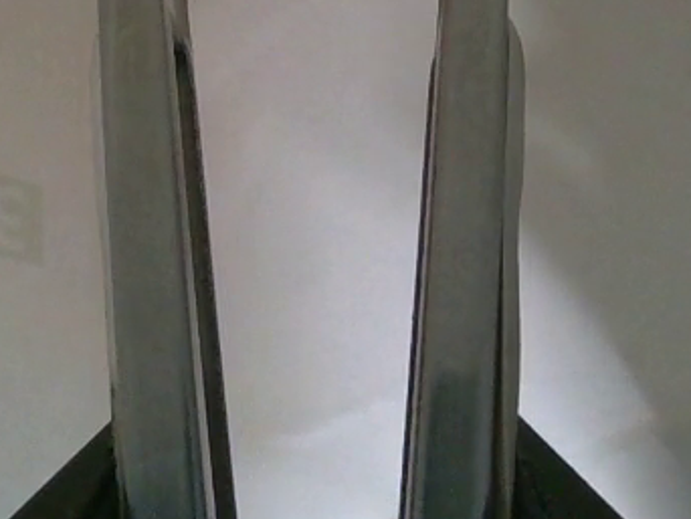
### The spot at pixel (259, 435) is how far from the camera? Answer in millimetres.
I'd estimate 233 mm.

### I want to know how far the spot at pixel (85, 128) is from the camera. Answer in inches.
I'd say 10.5 in.

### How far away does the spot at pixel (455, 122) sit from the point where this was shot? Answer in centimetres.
It's roughly 8.4 cm from the lens.

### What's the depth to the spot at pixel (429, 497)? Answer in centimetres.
Maybe 7.8 cm.

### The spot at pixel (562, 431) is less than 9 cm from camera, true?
No

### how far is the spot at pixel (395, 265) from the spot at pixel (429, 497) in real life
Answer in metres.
That's roughly 0.127 m.

